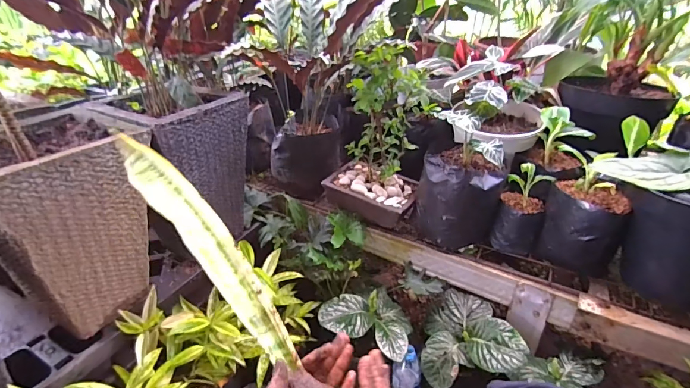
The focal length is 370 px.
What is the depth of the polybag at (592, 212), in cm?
78.9
